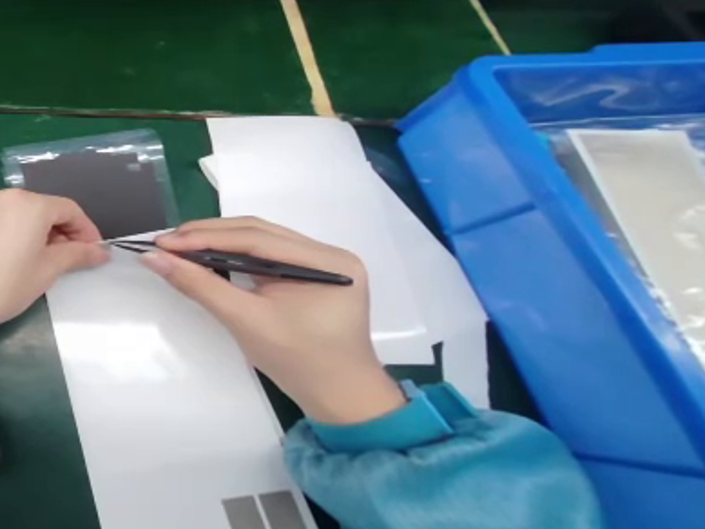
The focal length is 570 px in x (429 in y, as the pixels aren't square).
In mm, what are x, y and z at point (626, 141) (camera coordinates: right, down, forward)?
(162, -111, 508)

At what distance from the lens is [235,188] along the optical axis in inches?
15.28

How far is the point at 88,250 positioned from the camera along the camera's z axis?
292mm

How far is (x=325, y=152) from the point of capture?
42.0 cm

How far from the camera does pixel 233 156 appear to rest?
1.287 ft

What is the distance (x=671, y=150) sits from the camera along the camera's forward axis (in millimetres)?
525

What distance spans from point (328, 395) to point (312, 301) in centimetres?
5.6

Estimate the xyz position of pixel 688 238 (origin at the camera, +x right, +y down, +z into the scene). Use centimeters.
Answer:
(17.3, -3.0, 49.1)

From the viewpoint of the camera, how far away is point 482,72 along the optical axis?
1.238 ft

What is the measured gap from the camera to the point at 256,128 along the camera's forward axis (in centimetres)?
40.6

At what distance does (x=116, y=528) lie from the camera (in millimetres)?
302

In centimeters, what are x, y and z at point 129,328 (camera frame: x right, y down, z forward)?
(-11.0, 5.4, 33.0)

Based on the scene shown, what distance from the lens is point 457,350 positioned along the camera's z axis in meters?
0.421
